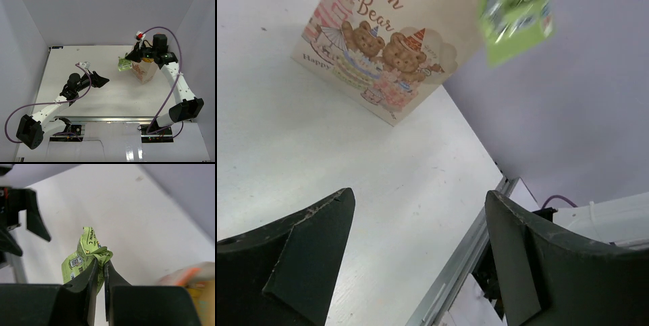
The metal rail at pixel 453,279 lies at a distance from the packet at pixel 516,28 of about 16.0 inches.
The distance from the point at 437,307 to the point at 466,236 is 6.1 inches.
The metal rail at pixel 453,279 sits 18.2 inches from the camera.
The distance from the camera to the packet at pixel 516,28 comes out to 7.1 inches.
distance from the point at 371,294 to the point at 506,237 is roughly 11.9 inches
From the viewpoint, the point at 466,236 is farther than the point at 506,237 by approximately 16.7 inches.
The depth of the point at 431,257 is 17.7 inches.
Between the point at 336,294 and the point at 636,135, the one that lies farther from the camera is the point at 636,135.
